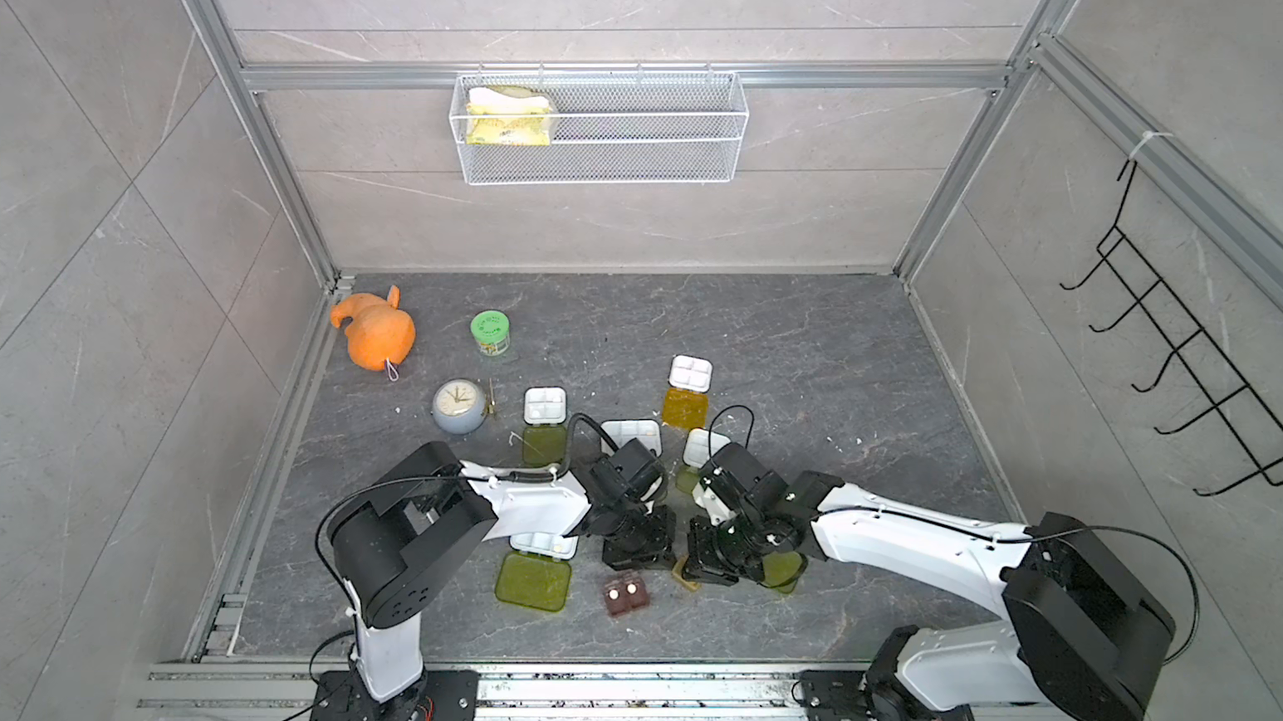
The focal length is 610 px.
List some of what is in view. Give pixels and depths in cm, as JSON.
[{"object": "amber pillbox at back", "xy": [685, 402], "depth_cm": 104.0}, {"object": "orange plush toy", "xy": [379, 333], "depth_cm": 103.0}, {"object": "aluminium base rail", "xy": [707, 713], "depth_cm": 74.6}, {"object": "green lidded round jar", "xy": [490, 328], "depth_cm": 107.8}]
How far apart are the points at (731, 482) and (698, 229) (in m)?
0.621
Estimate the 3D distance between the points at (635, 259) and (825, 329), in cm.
39.2
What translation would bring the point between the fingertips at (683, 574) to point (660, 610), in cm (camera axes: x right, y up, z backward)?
-3.1, -4.8, 0.2
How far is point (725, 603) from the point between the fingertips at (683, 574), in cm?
7.3
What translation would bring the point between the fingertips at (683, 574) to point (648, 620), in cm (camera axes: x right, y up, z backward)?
-4.9, -5.8, 0.8
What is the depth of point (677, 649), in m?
0.794
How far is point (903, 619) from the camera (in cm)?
82.0
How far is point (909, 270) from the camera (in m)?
1.245
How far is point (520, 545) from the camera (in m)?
0.870
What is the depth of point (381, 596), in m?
0.464
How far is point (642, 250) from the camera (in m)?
1.232
